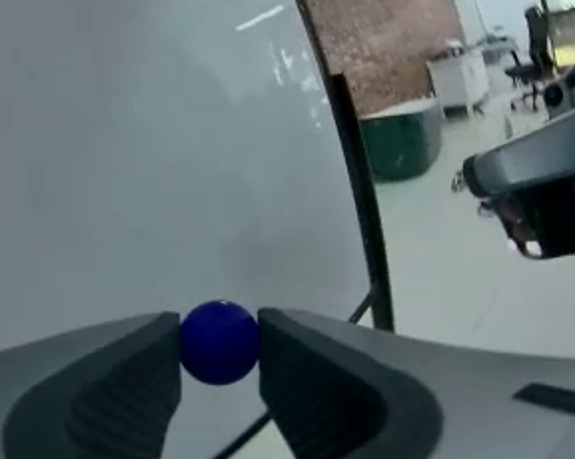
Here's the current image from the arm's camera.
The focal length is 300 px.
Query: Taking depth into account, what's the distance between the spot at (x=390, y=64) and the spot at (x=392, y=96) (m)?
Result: 0.44
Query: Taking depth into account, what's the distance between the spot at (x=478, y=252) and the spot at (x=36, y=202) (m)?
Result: 2.36
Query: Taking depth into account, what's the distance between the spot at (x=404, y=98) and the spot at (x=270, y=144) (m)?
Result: 4.17
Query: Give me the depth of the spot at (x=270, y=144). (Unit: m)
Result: 0.31
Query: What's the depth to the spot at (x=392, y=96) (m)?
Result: 3.65
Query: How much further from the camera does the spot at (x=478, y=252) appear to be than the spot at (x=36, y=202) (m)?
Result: 1.85
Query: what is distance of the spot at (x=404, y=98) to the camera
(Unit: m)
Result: 3.80
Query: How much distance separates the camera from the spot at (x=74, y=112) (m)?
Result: 0.17
